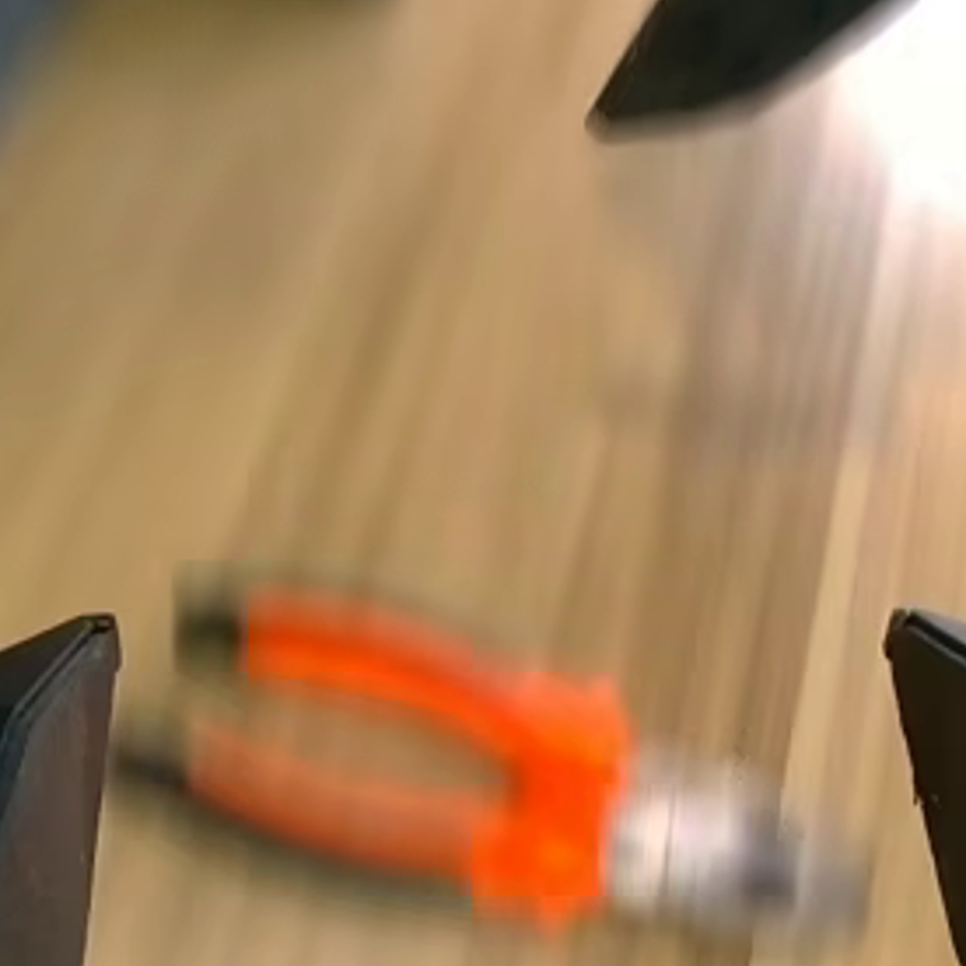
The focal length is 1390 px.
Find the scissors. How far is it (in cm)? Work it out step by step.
Location: (593, 824)
Edge pixels: (464, 897), (542, 668)
Apparent size = √((542 - 464)² + (897 - 668)²) = 242 px
True size ≈ 5.5 cm
Depth = focal length · true size / apparent size = 1390 · 5.5 / 242 = 31.6 cm
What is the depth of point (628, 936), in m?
0.29
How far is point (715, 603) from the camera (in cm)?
32.5
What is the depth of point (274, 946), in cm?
29.0
